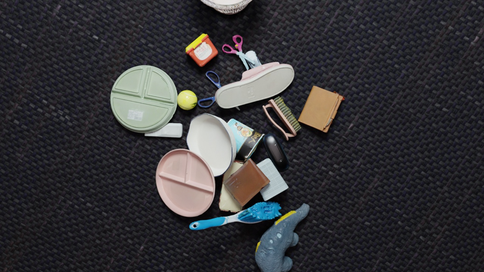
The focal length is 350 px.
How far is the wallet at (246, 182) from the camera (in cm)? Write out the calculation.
Opposite edges: (232, 196), (261, 170)
Actual span parallel to the image plane: about 12.2 cm
Span in pixels = sqrt((261 - 232)^2 + (196 - 170)^2) = 39 px
Distance from the camera = focal length * actual span / span in pixels = 350 * 12.2 / 39 = 109.5 cm
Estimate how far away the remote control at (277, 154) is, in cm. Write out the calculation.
Opposite edges: (266, 134), (284, 170)
Actual span parallel to the image plane: about 13.8 cm
Span in pixels = sqrt((284 - 266)^2 + (170 - 134)^2) = 40 px
Distance from the camera = focal length * actual span / span in pixels = 350 * 13.8 / 40 = 120.8 cm
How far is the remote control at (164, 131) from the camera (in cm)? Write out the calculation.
Opposite edges: (144, 133), (182, 135)
Actual span parallel to the image plane: about 12.6 cm
Span in pixels = sqrt((182 - 144)^2 + (135 - 133)^2) = 38 px
Distance from the camera = focal length * actual span / span in pixels = 350 * 12.6 / 38 = 116.1 cm
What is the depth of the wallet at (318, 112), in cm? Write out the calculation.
Opposite edges: (329, 90), (312, 127)
Actual span parallel to the image plane: about 13.3 cm
Span in pixels = sqrt((329 - 312)^2 + (127 - 90)^2) = 41 px
Distance from the camera = focal length * actual span / span in pixels = 350 * 13.3 / 41 = 113.5 cm
